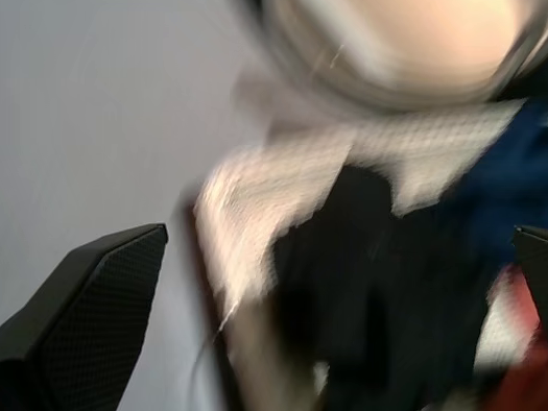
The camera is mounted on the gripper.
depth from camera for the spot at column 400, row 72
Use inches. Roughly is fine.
15 in.

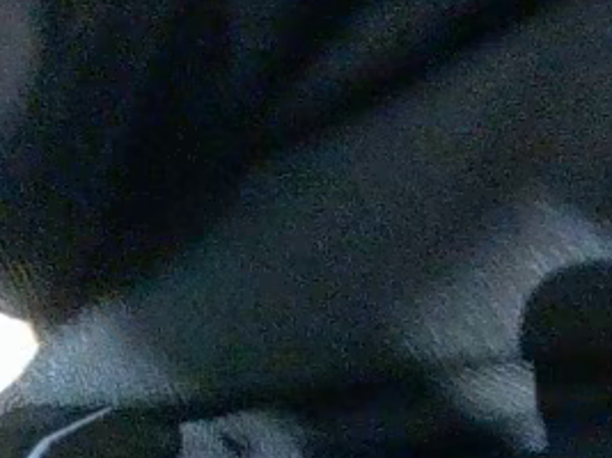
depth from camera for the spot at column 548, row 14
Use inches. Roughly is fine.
4 in.

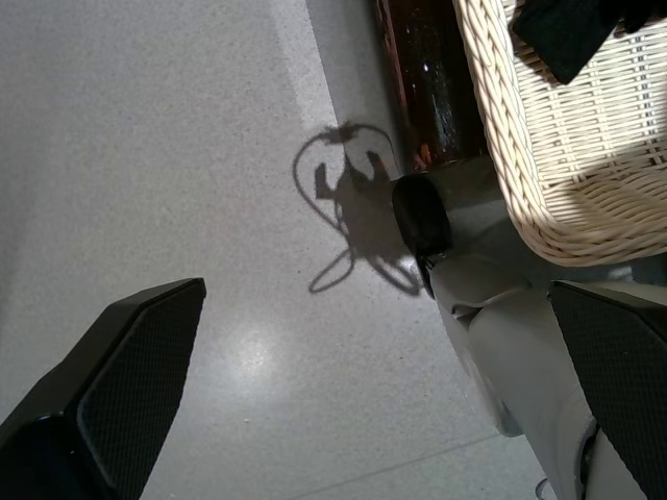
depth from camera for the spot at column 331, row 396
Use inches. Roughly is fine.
26 in.

